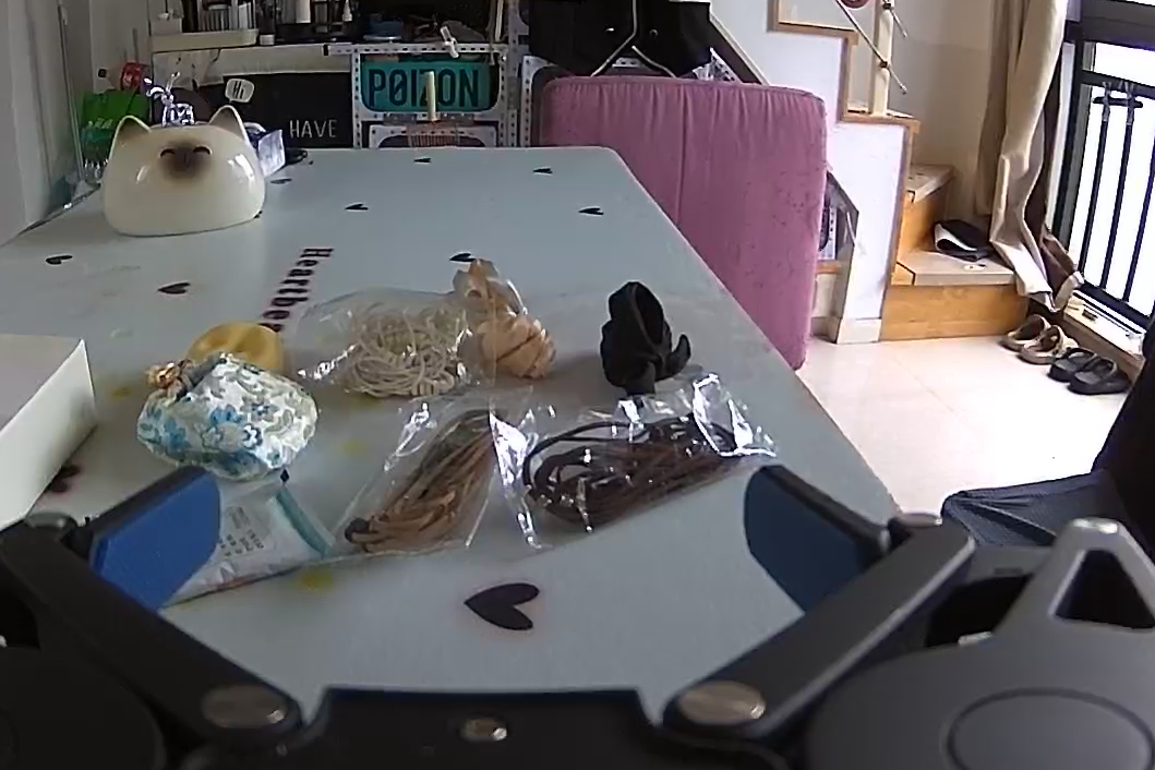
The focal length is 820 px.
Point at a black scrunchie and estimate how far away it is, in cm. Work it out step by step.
Position in the image: (641, 336)
Opposite edges: (602, 366), (665, 317)
Size in pixels = √((665 − 602)² + (366 − 317)²) = 80 px
True size ≈ 5.1 cm
Depth = focal length × true size ÷ size in pixels = 820 × 5.1 ÷ 80 = 52.3 cm
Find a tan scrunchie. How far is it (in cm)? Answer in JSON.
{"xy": [510, 328], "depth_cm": 47.8}
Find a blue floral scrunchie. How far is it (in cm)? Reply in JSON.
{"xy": [229, 418], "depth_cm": 38.0}
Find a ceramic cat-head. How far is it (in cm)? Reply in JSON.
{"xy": [185, 178], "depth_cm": 77.1}
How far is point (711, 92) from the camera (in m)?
1.917
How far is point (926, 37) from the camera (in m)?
2.482
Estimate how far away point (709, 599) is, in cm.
30.0
